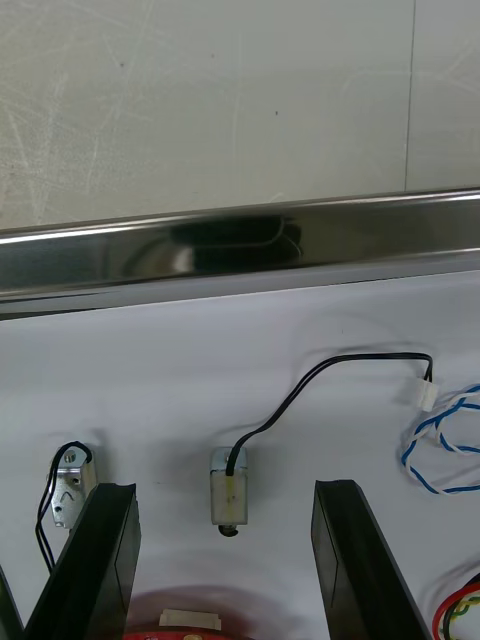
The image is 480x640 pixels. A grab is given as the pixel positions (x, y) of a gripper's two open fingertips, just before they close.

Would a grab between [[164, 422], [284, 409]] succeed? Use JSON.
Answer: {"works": false, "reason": "misses"}

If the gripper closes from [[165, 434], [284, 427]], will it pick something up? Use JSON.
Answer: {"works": false, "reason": "misses"}

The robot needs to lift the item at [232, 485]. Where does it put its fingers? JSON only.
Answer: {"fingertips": [[174, 481], [284, 478]]}

